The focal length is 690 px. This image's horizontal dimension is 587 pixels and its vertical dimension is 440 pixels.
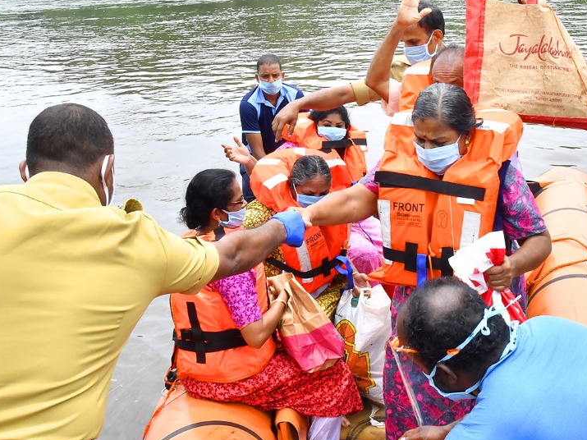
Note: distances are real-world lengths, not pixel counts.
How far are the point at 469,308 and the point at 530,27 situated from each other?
2414 mm

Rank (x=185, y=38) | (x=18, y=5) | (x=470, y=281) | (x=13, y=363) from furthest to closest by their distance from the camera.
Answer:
(x=18, y=5)
(x=185, y=38)
(x=470, y=281)
(x=13, y=363)

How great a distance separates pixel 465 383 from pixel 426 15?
3.01 m

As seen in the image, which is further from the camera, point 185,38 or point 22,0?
point 22,0

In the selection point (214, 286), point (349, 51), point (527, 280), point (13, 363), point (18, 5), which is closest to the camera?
point (13, 363)

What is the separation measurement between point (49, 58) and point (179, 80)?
21.7 feet

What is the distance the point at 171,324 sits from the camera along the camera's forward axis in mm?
5778

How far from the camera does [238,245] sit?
246 cm

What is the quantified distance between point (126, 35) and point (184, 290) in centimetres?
2313

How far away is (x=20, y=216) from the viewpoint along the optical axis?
1.83 metres

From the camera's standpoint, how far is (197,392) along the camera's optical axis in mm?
3566

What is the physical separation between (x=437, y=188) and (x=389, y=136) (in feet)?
1.28

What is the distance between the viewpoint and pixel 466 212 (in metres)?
3.02

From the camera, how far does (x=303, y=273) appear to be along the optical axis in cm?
414

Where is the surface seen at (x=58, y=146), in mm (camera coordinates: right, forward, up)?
(-704, 2105, 222)

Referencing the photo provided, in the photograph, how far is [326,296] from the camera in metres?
4.26

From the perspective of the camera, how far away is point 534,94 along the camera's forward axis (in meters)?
3.88

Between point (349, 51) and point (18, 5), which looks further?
point (18, 5)

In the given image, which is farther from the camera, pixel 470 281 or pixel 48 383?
pixel 470 281

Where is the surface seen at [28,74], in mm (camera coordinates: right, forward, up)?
(-6698, 17672, 3697)

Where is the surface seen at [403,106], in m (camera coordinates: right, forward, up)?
(0.66, 4.09, 0.68)

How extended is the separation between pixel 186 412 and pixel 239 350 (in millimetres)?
388

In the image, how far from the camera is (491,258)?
2.85 meters
